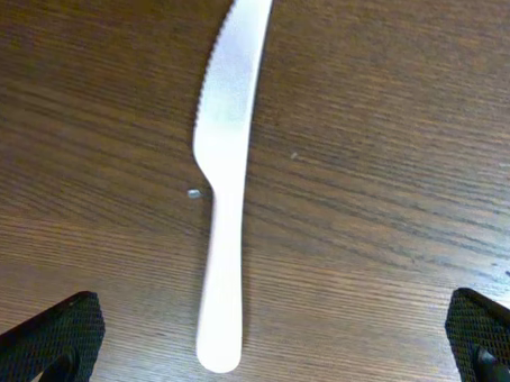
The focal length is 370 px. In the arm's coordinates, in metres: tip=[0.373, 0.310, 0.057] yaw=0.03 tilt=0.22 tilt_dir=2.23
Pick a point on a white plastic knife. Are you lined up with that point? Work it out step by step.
White plastic knife: pixel (222, 125)
Going straight down, the gripper lands at: (294, 219)
Gap right in the picture ≈ -0.029 m
Gap up in the picture ≈ 0.040 m
Picture right, in the arm's axes = (cos(yaw), sin(yaw)) = (cos(0.03), sin(0.03)) = (1.000, 0.030)
Picture up, in the arm's axes = (-sin(yaw), cos(yaw)) = (-0.030, 1.000)
Move = gap right · picture right + gap up · picture up = -0.029 · (1.000, 0.030) + 0.040 · (-0.030, 1.000) = (-0.030, 0.039) m
New position = tip + move = (0.373, 0.310) + (-0.030, 0.039) = (0.343, 0.349) m
Distance to move = √((-0.030)² + 0.039²) = 0.049 m
Lined up (within 0.02 m)? 0.049 ≥ 0.02, so no
